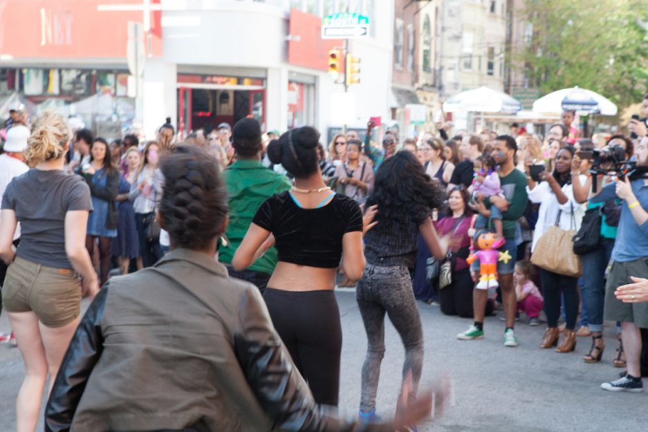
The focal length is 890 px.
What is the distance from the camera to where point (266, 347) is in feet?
7.52

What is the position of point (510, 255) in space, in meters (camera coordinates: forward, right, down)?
(8.69, 1.81, 0.38)

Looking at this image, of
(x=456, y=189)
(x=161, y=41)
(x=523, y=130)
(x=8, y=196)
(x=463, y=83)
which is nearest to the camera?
(x=8, y=196)

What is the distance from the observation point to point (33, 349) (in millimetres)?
4961

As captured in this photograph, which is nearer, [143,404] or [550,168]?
[143,404]

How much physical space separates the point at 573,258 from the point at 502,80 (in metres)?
50.5

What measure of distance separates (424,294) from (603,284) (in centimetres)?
336

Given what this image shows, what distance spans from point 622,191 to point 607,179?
232 centimetres

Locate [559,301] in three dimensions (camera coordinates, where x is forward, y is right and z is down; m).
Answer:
(8.65, 2.28, 0.83)

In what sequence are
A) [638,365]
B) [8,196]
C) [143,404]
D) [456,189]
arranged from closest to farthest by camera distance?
1. [143,404]
2. [8,196]
3. [638,365]
4. [456,189]

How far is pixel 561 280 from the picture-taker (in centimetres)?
857

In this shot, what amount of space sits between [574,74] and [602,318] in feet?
118

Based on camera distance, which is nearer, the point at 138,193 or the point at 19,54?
the point at 138,193

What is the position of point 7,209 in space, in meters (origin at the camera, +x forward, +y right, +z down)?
(5.10, -1.81, -0.04)

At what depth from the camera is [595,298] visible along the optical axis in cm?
819

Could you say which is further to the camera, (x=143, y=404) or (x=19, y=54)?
(x=19, y=54)

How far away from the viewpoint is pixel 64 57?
23094 mm

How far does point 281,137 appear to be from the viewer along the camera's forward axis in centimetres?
473

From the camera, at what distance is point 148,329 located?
7.32ft

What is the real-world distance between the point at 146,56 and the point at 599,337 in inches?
659

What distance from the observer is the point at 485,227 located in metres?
8.97

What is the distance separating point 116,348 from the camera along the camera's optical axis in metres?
2.24

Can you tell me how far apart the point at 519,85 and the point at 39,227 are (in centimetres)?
5639
